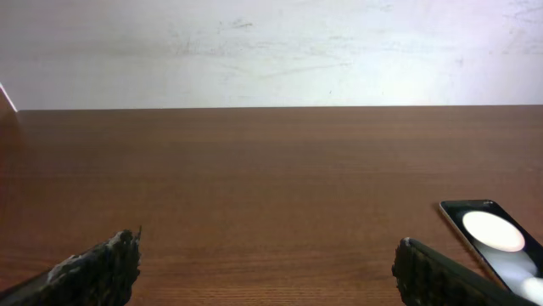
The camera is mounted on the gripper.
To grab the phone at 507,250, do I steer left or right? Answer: right
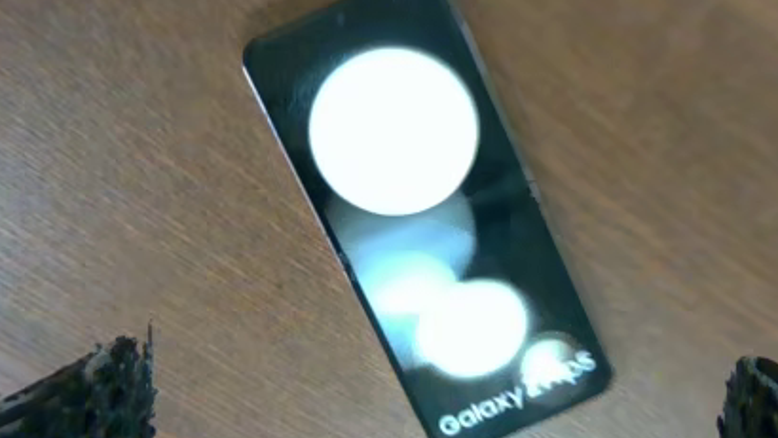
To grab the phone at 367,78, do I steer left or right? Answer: left
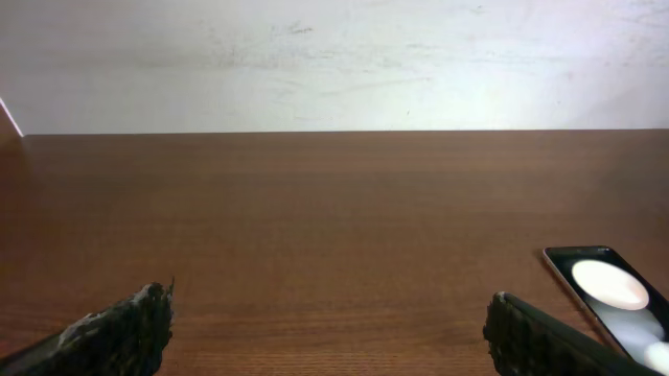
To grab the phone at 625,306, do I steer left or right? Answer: right
